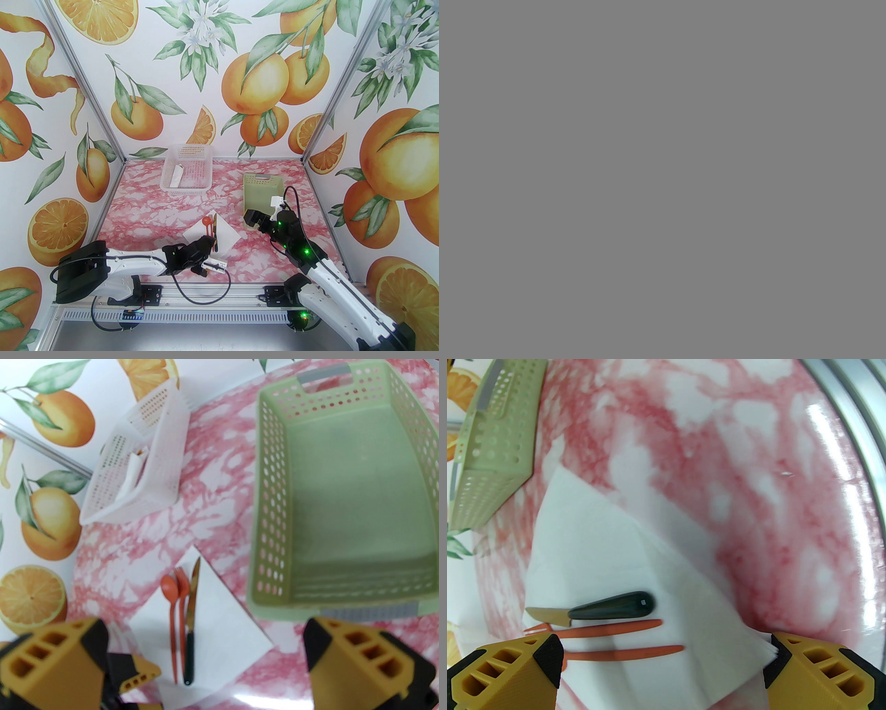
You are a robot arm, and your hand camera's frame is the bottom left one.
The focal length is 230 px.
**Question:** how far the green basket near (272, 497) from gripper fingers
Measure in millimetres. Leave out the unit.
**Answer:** 177

